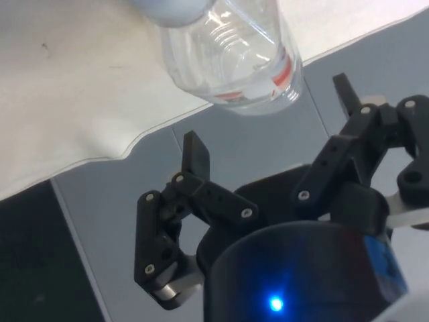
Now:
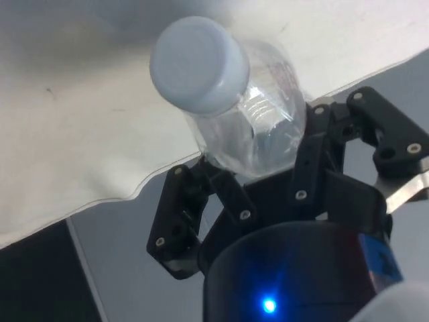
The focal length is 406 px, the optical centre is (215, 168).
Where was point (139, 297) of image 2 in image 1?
[126, 252]
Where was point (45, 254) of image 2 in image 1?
[29, 210]
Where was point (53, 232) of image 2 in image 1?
[37, 188]
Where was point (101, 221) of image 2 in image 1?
[85, 177]
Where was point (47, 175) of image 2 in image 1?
[36, 135]
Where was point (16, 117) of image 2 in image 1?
[8, 75]
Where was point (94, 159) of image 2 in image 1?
[86, 119]
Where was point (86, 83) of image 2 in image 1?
[84, 40]
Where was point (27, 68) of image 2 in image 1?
[22, 23]
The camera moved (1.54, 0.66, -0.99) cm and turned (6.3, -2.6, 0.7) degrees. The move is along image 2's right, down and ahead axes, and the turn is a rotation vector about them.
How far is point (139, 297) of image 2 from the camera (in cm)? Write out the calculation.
In image 1: (126, 252)
Lens distortion: small
Corrected for the turn = (126, 252) rotated by (-6.3, 2.6, -0.7) degrees = (144, 300)
Shift in x = 144 − 139 = 5 px, too small to triangulate
Estimated depth ≈ 118.2 cm
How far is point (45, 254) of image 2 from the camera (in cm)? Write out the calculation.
In image 1: (29, 210)
Lens distortion: small
Corrected for the turn = (29, 210) rotated by (-6.3, 2.6, -0.7) degrees = (49, 257)
Shift in x = 49 − 45 = 4 px, too small to triangulate
Estimated depth ≈ 111.6 cm
